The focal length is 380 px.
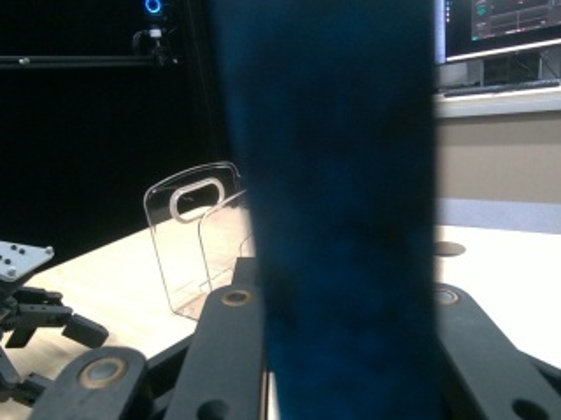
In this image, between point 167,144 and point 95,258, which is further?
point 167,144

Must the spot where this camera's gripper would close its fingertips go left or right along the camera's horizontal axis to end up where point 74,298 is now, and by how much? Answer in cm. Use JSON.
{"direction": "left", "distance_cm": 28.4}

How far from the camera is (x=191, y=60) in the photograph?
1624 millimetres

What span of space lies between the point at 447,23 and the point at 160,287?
6.123 feet

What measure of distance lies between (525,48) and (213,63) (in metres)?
1.366

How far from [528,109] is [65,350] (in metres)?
1.551

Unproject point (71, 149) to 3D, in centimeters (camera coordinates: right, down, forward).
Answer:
(-76.3, -22.0, 138.4)

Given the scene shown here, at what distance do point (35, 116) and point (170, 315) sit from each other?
1.186m

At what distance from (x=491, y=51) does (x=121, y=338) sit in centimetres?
194.1

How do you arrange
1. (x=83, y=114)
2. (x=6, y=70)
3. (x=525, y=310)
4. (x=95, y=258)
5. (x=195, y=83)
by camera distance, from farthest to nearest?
(x=195, y=83), (x=83, y=114), (x=6, y=70), (x=95, y=258), (x=525, y=310)

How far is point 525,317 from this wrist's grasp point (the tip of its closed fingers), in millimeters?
328

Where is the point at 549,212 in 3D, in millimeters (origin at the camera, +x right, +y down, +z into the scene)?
(1249, 12, 1752)

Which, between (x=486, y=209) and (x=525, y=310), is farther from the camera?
(x=486, y=209)

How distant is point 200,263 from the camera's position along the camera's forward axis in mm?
433

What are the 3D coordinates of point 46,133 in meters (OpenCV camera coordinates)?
(-0.811, -0.264, 1.314)

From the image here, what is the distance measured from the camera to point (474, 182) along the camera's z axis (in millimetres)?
1559

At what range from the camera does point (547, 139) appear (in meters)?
1.365

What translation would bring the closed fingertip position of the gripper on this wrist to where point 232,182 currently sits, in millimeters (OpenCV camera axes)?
(-70, -41, 372)

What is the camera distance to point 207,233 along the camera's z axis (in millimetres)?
372

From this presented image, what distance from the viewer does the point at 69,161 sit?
4.543ft

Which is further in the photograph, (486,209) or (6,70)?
(486,209)

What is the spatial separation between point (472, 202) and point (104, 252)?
159.9 cm

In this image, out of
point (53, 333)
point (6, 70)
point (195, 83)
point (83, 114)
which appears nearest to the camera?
point (53, 333)

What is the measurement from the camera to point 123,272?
1.864ft

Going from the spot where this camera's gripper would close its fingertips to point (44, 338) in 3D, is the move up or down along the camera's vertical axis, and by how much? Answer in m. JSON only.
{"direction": "down", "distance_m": 0.136}

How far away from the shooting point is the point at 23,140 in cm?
126.4

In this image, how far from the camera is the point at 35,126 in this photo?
128.6 cm
